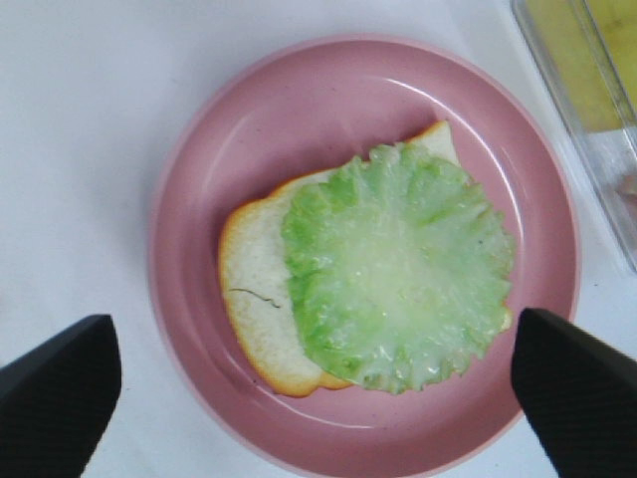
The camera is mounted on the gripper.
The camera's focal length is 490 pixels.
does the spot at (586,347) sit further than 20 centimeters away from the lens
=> No.
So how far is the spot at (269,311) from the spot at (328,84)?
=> 11.5 centimeters.
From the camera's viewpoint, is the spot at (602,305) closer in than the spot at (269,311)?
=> No.
